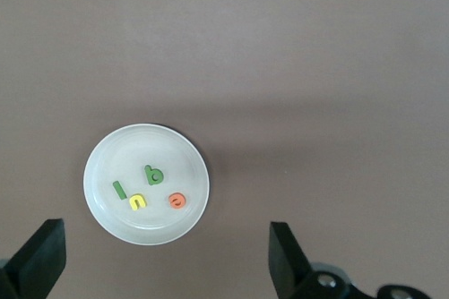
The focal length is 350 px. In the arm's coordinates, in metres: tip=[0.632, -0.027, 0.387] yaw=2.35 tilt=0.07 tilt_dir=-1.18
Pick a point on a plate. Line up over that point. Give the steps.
Plate: pixel (146, 177)
Going straight down, the gripper lands at: (201, 118)
Offset right in the image ~ -0.090 m
Offset up in the image ~ -0.095 m
Image right, in the arm's axes = (cos(yaw), sin(yaw)) = (cos(2.35), sin(2.35)) = (-0.703, 0.711)
Image up, in the arm's axes = (-sin(yaw), cos(yaw)) = (-0.711, -0.703)
Move = offset right * image right + offset up * image up = -0.090 * (-0.703, 0.711) + (-0.095) * (-0.711, -0.703) = (0.131, 0.003) m
Target = tip + move = (0.632, -0.027) + (0.131, 0.003) = (0.763, -0.024) m
Distance to move = sqrt(0.131**2 + 0.003**2) = 0.131 m
Lined up before moving (within 0.02 m)? 0.131 >= 0.02, so no
